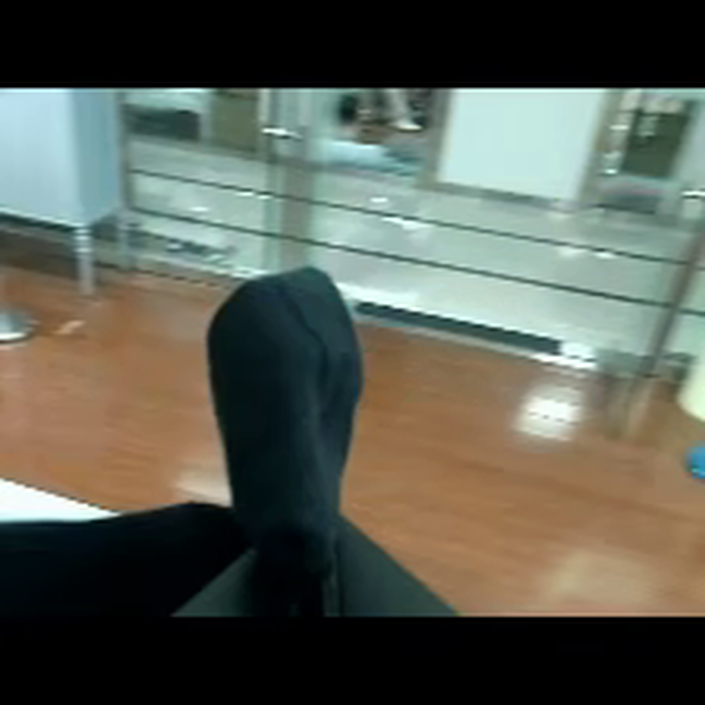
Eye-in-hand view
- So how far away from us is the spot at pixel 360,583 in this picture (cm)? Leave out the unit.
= 14.6
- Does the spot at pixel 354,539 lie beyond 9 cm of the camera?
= yes
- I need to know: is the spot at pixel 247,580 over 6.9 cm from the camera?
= yes
